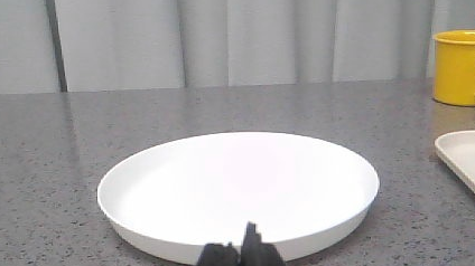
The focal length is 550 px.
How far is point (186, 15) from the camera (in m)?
0.683
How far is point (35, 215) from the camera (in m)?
0.375
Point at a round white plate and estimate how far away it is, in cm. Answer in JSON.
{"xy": [238, 183], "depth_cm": 40.7}
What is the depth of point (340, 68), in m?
0.699
